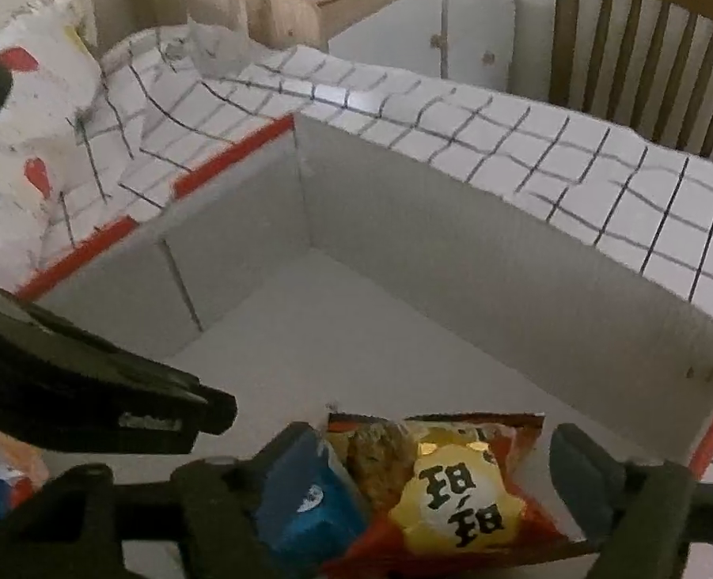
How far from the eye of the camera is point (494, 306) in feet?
0.96

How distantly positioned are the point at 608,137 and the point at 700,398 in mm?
299

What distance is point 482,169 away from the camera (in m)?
0.44

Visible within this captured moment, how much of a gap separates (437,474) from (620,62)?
3.276ft

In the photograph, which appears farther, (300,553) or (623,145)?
(623,145)

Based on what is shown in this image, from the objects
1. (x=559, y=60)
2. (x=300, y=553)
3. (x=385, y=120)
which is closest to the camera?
(x=300, y=553)

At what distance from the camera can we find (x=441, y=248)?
0.30 meters

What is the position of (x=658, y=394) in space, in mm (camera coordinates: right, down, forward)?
(136, 48, 239)

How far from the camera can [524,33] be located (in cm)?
105.4

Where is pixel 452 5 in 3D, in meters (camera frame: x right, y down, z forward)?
(0.134, -0.429, 0.808)

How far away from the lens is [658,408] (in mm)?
243

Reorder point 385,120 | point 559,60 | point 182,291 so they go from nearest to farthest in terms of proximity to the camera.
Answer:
point 182,291 < point 385,120 < point 559,60

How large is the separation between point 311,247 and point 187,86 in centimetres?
27.0

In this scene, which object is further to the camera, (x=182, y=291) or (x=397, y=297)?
(x=397, y=297)

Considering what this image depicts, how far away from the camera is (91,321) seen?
285mm

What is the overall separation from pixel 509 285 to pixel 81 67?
19.17 inches

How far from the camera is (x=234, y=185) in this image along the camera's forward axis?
1.039 feet

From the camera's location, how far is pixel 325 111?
51.5 cm

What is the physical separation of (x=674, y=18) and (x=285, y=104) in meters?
0.74

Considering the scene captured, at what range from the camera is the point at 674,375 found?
22.6cm

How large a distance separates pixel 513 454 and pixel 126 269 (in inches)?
8.22

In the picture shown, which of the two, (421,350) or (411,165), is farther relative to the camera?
(421,350)

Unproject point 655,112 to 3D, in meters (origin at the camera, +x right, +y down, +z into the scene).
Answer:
(0.543, -0.333, 0.953)
